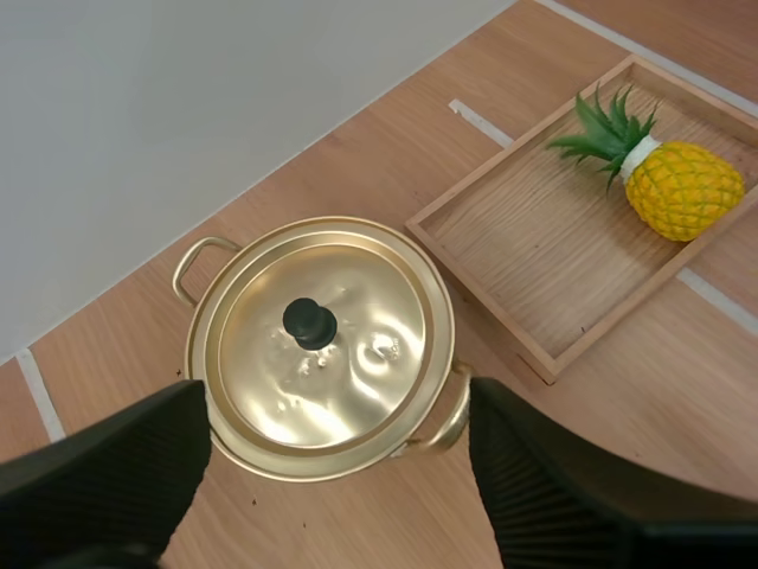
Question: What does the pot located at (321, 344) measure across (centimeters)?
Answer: 16.8 centimeters.

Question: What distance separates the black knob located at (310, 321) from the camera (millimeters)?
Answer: 259 millimeters.

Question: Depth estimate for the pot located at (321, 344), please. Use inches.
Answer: 10.8 inches.

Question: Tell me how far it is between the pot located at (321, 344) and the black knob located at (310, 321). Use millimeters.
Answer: 22 millimeters.

